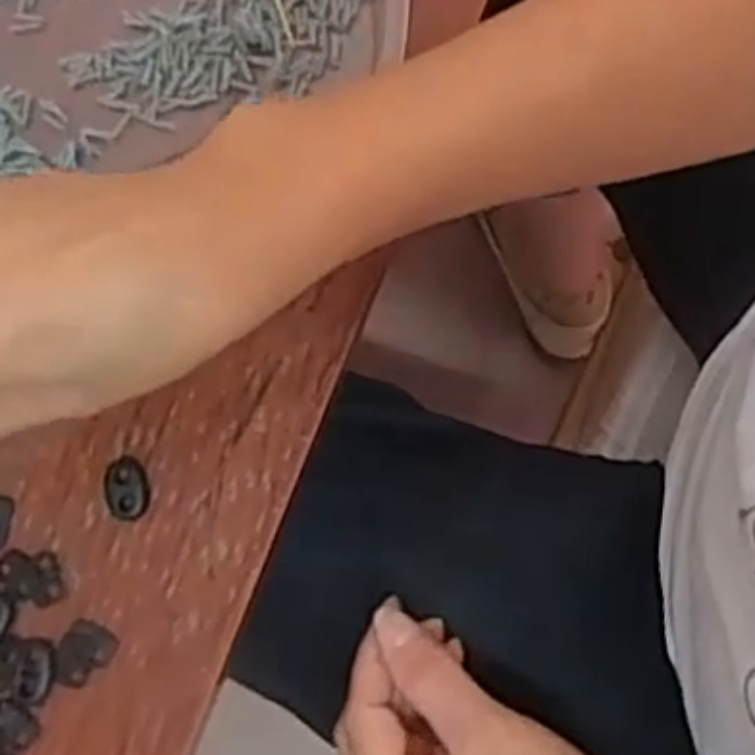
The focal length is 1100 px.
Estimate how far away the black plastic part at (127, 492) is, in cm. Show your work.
Edges: (127, 454), (127, 522)
Real size ≈ 2.4 cm
Apparent size = 522 − 454 = 68 px
Depth = focal length × real size / apparent size = 1100 × 2.4 / 68 = 38.8 cm
